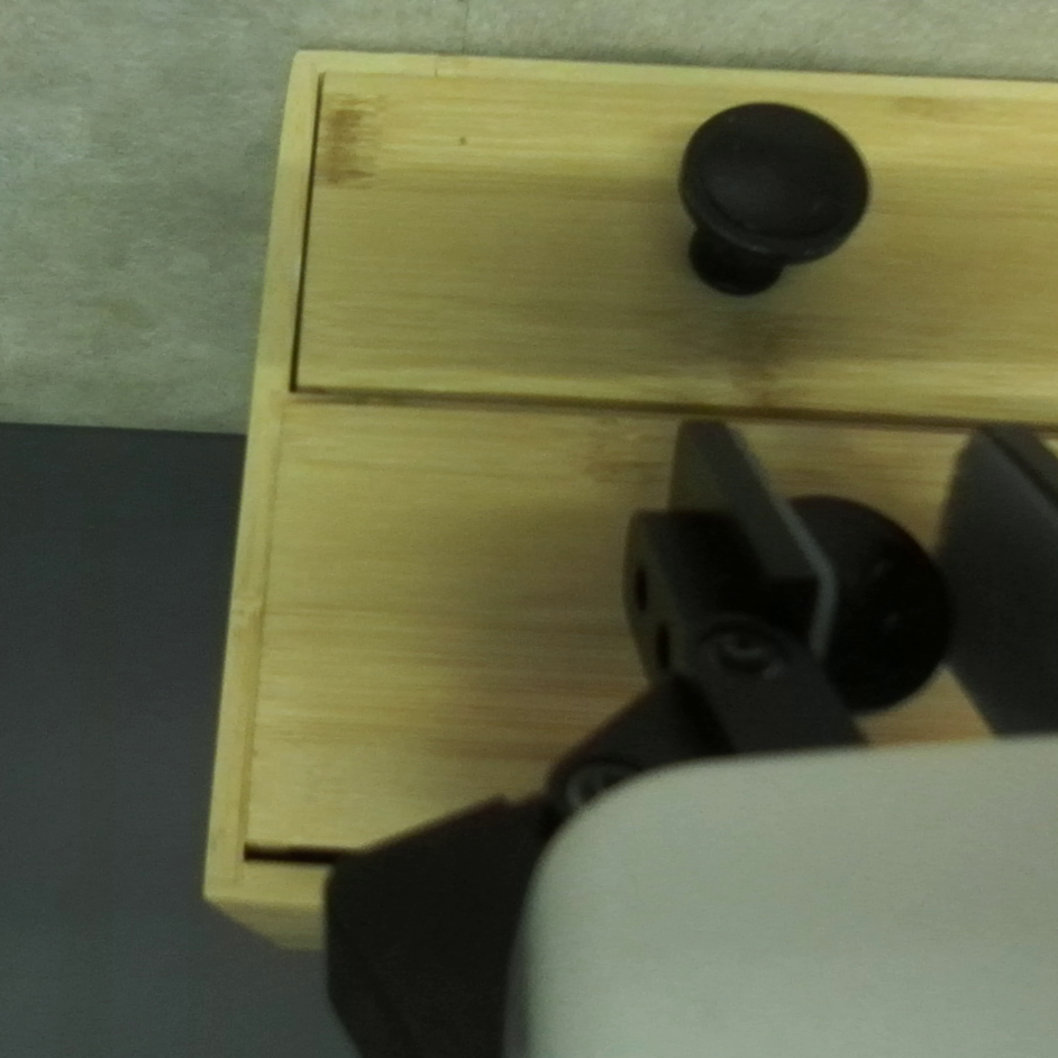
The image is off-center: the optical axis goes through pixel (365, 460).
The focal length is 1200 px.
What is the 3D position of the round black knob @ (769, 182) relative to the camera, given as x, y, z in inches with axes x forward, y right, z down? (7.6, 2.5, -1.8)
